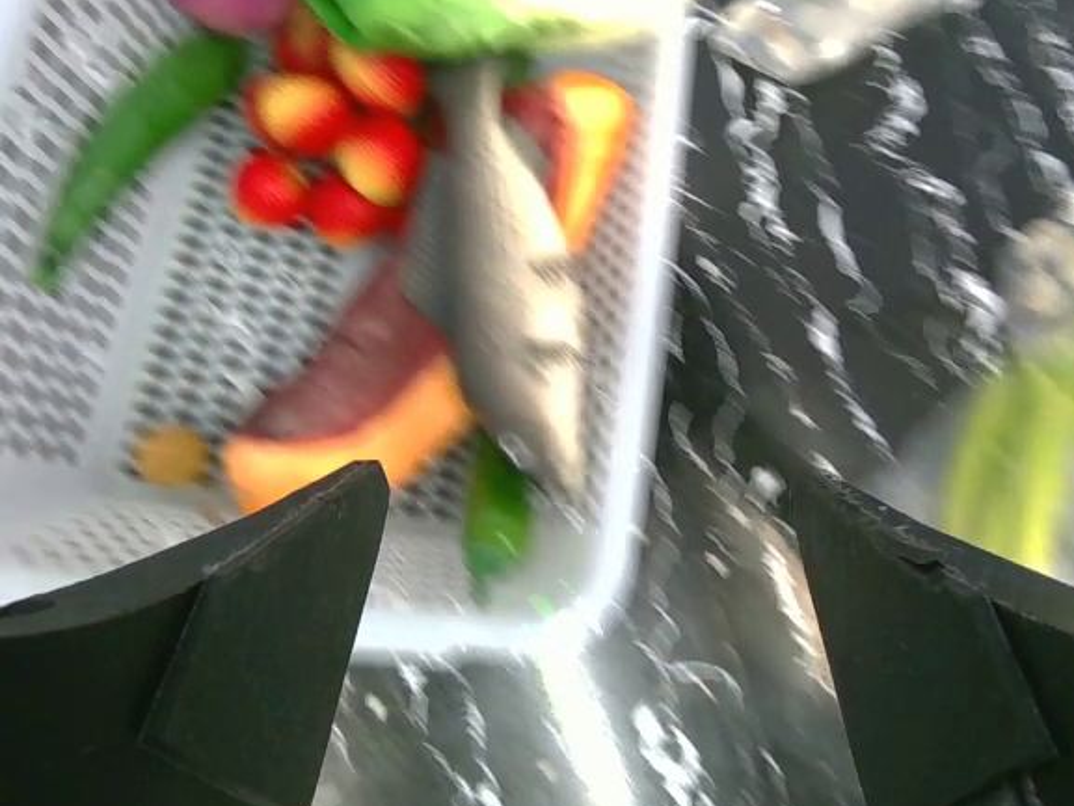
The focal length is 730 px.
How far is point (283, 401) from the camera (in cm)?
32.1
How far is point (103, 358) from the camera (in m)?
0.33
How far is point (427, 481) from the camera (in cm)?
36.5
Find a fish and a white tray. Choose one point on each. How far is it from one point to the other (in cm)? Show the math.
Fish: at (507, 272), depth ~ 29.5 cm
White tray: at (188, 309), depth ~ 34.9 cm
Gap across the image ~ 16.2 cm
Depth gap = 34.9 - 29.5 = 5.4 cm
Distance = sqrt(gap across the image**2 + depth gap**2) = sqrt(16.2**2 + 5.4**2) = 17.1 cm
